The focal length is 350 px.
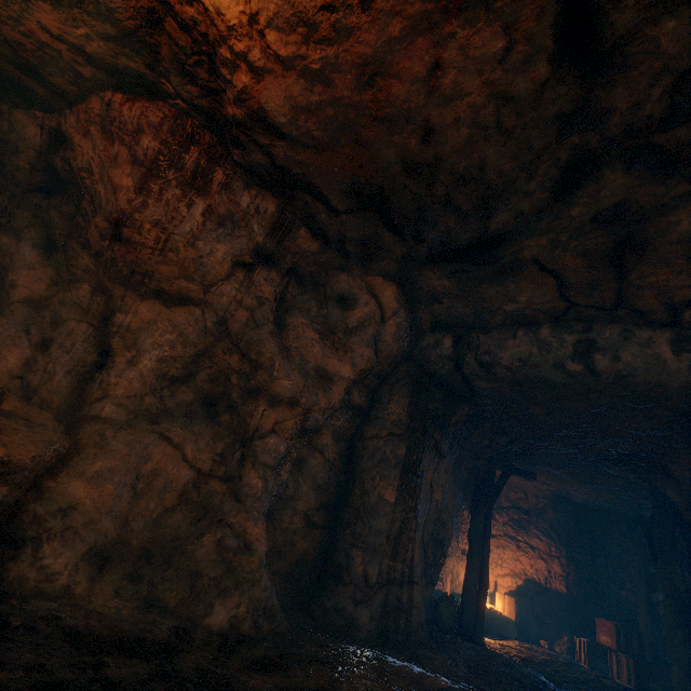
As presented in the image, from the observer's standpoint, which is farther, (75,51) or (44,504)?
(75,51)

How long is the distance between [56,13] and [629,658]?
15.9 m

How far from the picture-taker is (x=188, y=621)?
338 centimetres

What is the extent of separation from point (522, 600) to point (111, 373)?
14.2m

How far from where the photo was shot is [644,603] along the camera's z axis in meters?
10.2

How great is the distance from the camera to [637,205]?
3928mm

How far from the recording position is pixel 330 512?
20.9 ft

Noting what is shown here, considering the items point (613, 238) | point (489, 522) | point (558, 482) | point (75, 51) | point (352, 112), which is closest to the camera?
point (352, 112)

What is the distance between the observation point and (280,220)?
15.7ft

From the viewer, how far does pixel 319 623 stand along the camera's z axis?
200 inches

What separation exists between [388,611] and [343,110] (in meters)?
6.64

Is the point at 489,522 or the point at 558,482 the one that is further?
the point at 558,482

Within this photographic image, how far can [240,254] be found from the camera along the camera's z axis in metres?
4.87

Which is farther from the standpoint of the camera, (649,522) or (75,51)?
(649,522)

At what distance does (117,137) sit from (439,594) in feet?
52.8

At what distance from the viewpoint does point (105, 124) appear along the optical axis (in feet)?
13.6

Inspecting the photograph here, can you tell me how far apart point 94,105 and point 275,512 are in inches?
240

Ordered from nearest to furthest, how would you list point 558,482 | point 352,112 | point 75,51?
point 352,112
point 75,51
point 558,482

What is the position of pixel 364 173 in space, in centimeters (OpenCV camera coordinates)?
(21, -193, 387)

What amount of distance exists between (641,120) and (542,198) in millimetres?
986

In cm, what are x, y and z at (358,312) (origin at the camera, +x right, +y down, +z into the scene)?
(23, -55, 579)

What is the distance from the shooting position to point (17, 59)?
12.2 feet

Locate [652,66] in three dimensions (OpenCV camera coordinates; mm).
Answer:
(2466, -2240, 2773)
